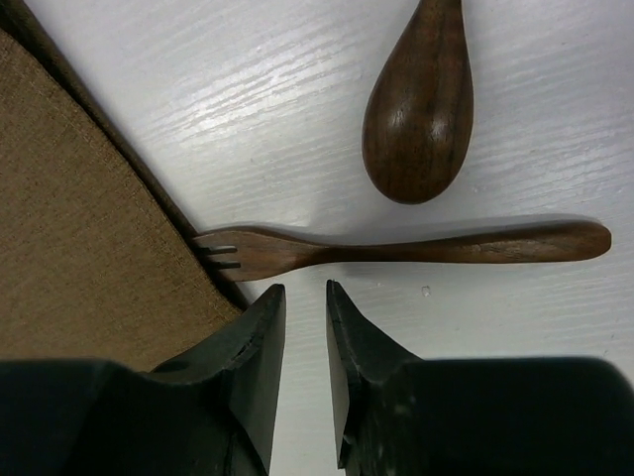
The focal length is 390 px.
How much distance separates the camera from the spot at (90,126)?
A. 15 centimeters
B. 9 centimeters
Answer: A
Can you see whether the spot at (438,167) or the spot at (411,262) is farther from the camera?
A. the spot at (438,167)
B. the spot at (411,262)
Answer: B
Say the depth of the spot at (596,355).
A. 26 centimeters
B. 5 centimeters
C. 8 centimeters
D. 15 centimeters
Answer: D
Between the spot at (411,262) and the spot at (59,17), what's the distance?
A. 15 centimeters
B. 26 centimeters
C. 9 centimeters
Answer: A
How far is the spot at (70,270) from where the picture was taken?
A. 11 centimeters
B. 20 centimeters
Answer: B
